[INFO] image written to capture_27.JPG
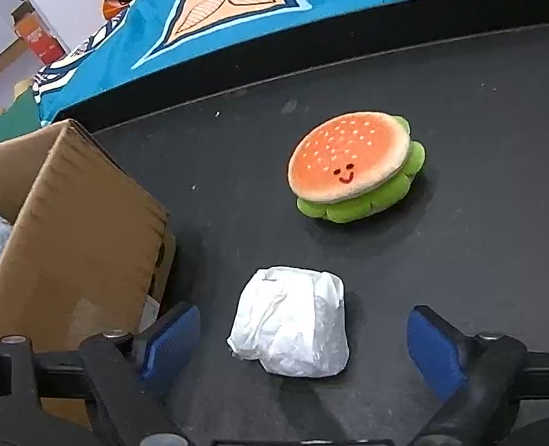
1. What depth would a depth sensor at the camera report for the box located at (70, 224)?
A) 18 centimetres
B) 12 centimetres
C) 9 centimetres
A) 18 centimetres
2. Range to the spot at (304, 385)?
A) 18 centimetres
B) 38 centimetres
A) 18 centimetres
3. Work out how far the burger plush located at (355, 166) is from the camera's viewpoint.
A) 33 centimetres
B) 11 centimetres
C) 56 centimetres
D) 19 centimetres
D) 19 centimetres
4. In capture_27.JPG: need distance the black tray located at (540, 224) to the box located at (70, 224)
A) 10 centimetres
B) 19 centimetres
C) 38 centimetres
B) 19 centimetres
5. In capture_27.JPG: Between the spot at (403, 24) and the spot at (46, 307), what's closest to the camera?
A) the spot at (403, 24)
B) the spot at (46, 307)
B) the spot at (46, 307)
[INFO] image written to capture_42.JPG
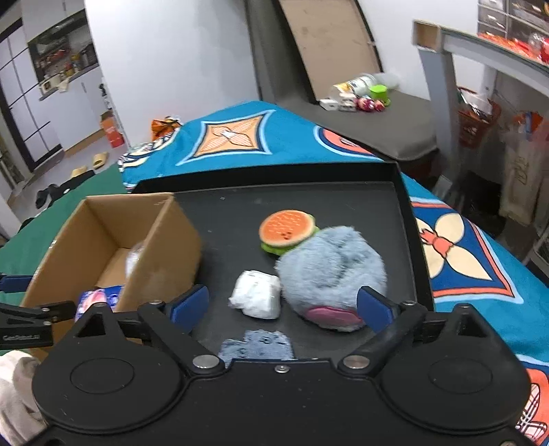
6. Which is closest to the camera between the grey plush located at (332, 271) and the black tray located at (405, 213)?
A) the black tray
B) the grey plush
B) the grey plush
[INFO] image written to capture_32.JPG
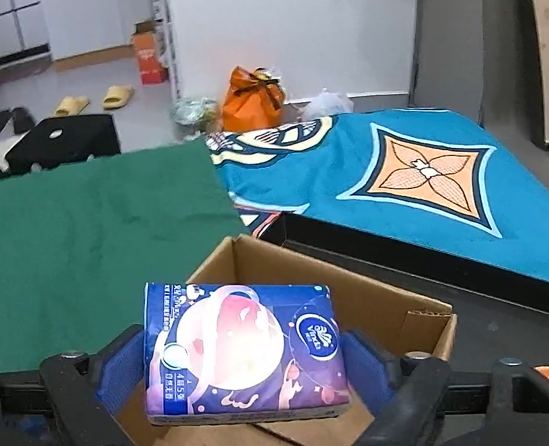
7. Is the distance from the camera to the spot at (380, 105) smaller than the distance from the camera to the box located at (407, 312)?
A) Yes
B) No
B) No
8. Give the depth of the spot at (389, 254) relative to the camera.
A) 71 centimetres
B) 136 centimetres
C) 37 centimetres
C) 37 centimetres
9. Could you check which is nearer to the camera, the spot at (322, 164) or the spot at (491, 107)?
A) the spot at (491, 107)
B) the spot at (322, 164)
B) the spot at (322, 164)
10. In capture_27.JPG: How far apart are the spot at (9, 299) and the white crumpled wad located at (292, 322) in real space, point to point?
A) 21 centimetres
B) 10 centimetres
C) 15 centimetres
B) 10 centimetres
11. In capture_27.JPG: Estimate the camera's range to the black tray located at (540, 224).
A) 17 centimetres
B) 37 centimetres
A) 17 centimetres
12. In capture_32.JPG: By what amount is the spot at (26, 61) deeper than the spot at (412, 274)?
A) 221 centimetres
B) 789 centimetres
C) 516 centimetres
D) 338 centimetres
A) 221 centimetres
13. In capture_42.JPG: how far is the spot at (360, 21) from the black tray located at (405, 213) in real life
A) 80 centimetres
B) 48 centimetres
A) 80 centimetres
